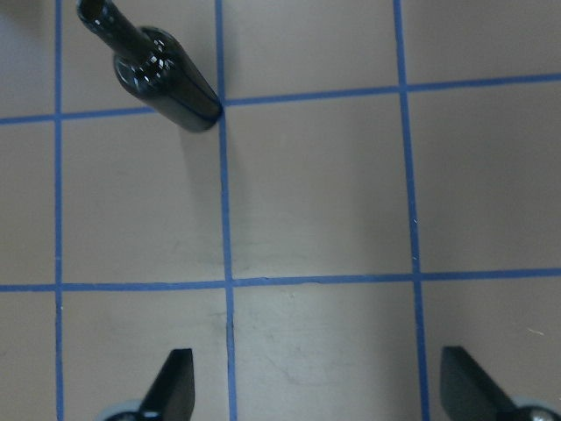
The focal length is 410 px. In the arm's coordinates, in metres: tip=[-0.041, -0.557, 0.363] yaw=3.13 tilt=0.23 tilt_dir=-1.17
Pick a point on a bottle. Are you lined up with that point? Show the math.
Bottle: pixel (154, 69)
Spot straight below the gripper: (323, 285)
Gap right in the image ≈ -0.143 m
Gap up in the image ≈ 0.210 m
Image right, in the arm's axes = (cos(yaw), sin(yaw)) = (cos(3.13), sin(3.13)) = (-1.000, 0.012)
Image up, in the arm's axes = (-sin(yaw), cos(yaw)) = (-0.012, -1.000)
Move = gap right · image right + gap up · image up = -0.143 · (-1.000, 0.012) + 0.210 · (-0.012, -1.000) = (0.140, -0.212) m
New position = tip + move = (-0.041, -0.557) + (0.140, -0.212) = (0.099, -0.769) m
Distance to move = √(0.140² + (-0.212)²) = 0.254 m
Lined up (within 0.02 m)? 0.254 ≥ 0.02, so no
